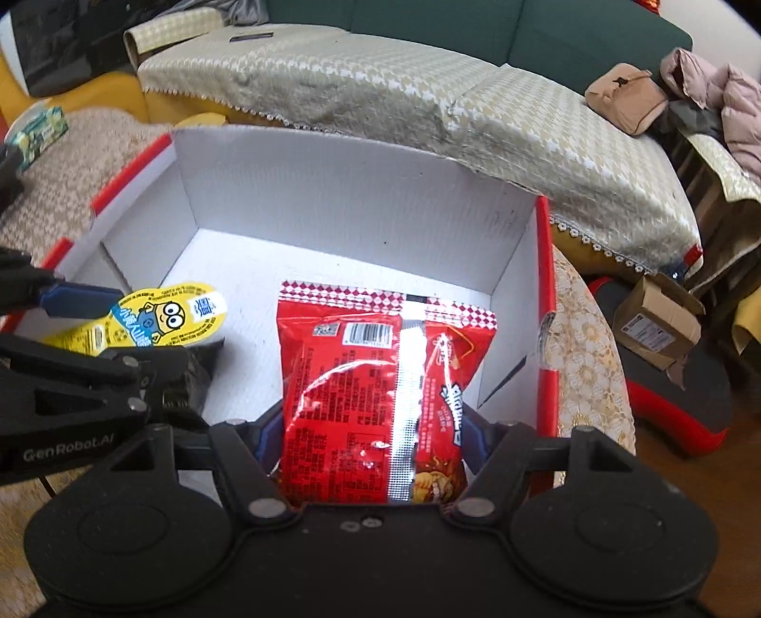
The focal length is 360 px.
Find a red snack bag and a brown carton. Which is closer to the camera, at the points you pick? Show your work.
Red snack bag: pixel (379, 368), depth ≈ 12.7 cm
Brown carton: pixel (656, 323), depth ≈ 57.7 cm
Comparison: 12.7 < 57.7
Answer: red snack bag
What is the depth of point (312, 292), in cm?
14.1
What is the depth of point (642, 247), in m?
0.634
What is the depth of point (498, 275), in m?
0.255
